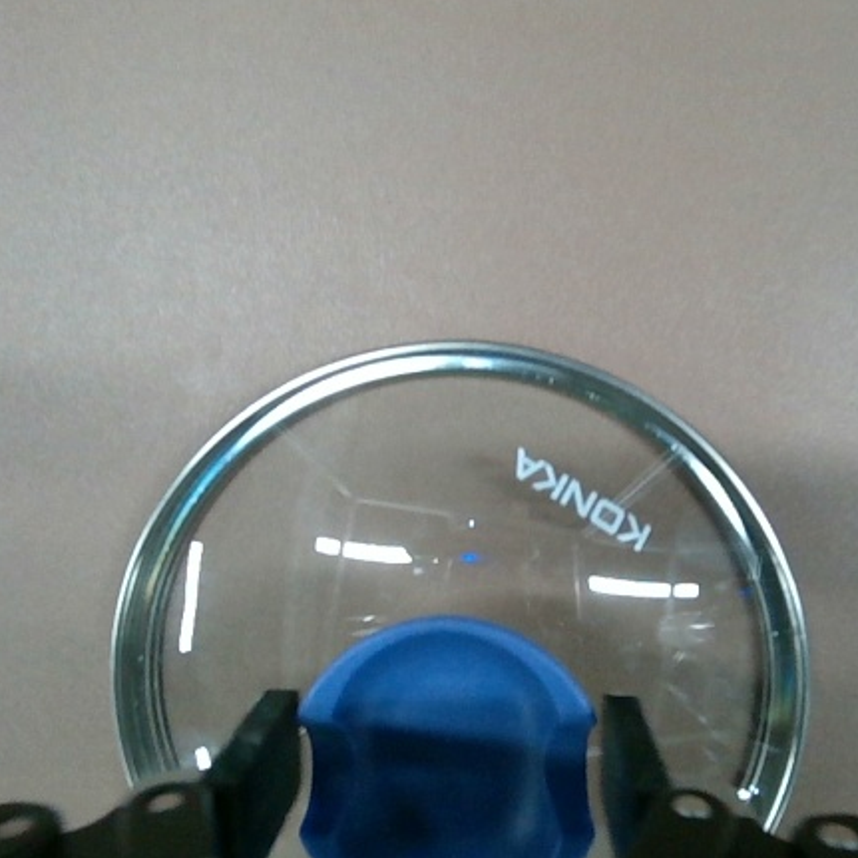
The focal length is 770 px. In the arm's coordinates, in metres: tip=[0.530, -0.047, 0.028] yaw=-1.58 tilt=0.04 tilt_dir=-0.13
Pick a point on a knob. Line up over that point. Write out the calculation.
Knob: pixel (446, 791)
Going straight down, the gripper lands at: (449, 760)
Offset right in the image ≈ 0.000 m
Offset up in the image ≈ 0.001 m
Image right, in the arm's axes = (cos(yaw), sin(yaw)) = (cos(-1.58), sin(-1.58)) = (-0.009, -1.000)
Image up, in the arm's axes = (-sin(yaw), cos(yaw)) = (1.000, -0.009)
Move = offset right × image right + offset up × image up = 0.000 × (-0.009, -1.000) + 0.001 × (1.000, -0.009) = (0.001, 0.000) m
Goal = tip + move = (0.530, -0.047) + (0.001, 0.000) = (0.531, -0.047) m
Distance to move = √(0.001² + 0.000²) = 0.001 m
Lined up before the move (within 0.02 m)? 0.001 < 0.02, so yes
